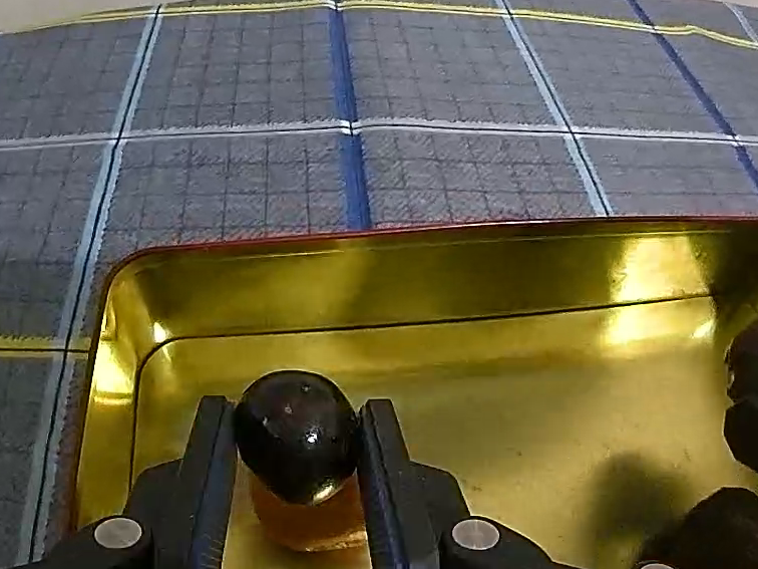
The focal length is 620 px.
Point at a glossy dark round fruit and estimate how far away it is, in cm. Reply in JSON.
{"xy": [298, 435], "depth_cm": 10.8}
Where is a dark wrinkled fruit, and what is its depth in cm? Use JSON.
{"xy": [727, 543], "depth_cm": 12.2}
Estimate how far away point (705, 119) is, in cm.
27.3
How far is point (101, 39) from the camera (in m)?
0.33
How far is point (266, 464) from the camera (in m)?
0.11
